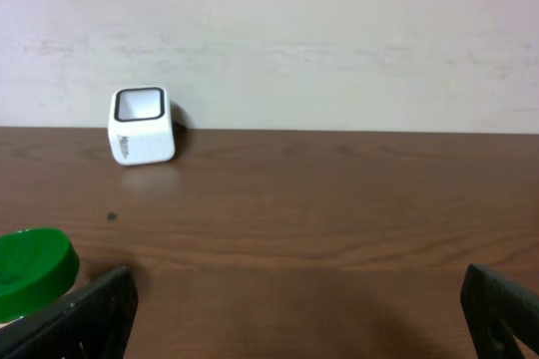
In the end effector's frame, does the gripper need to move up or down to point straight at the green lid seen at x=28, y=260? down
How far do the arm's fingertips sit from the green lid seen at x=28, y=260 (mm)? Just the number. 210
